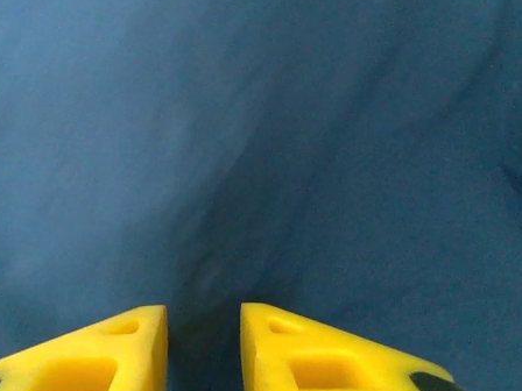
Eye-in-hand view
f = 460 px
The horizontal offset in the image from the tool tip to the blue napkin at (237, 93) is 9 mm to the right.
Measured along the approach axis, the fingertips are short of the blue napkin at (237, 93) by 45 mm.
To face the blue napkin at (237, 93) head-on, the arm should shift in its camera frame up.
